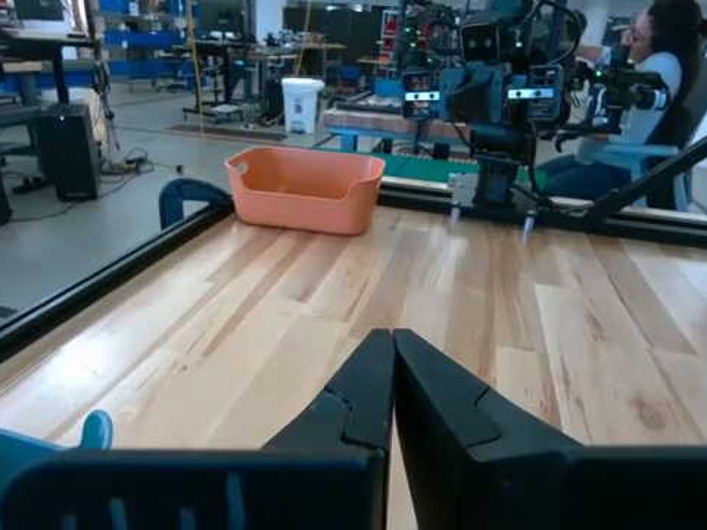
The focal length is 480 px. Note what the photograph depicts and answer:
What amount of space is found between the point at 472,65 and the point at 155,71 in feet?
19.601

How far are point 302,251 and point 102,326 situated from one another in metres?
0.243

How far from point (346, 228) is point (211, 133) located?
202.69 inches

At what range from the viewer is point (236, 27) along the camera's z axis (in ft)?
16.988

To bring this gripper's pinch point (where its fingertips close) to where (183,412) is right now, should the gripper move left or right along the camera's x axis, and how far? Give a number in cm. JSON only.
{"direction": "left", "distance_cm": 12.5}

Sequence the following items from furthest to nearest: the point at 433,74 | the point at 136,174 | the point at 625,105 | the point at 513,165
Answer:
1. the point at 136,174
2. the point at 625,105
3. the point at 513,165
4. the point at 433,74

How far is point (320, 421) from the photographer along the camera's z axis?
63mm

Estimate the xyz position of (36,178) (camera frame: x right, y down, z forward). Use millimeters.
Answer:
(-2348, -637, 3483)

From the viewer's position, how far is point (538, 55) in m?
0.598

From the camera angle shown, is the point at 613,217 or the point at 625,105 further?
the point at 625,105

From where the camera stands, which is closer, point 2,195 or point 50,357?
point 50,357

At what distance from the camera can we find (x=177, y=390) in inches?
13.39

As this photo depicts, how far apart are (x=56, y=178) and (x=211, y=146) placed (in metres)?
1.762

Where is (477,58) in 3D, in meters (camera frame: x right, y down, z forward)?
(0.143, -0.239, 0.550)

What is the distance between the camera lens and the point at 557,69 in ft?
1.658

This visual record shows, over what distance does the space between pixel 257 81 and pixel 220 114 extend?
0.595 meters

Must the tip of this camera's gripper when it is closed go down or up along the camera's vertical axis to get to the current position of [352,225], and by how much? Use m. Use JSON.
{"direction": "up", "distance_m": 0.071}

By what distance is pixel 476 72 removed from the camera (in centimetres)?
53.0

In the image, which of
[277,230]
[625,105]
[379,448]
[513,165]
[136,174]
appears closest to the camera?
[379,448]

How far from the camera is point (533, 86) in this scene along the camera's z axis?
1.716ft

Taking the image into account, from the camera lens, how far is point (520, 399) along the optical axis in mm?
354

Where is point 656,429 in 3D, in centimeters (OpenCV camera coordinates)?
(21.3, 11.6, 33.3)

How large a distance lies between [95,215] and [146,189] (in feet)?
1.980

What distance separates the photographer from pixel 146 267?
51.5cm

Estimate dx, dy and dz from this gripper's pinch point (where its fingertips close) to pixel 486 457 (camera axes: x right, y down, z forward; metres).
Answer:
(0.006, 0.002, -0.055)

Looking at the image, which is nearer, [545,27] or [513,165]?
[545,27]

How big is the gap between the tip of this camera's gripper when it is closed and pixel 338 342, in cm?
30.5
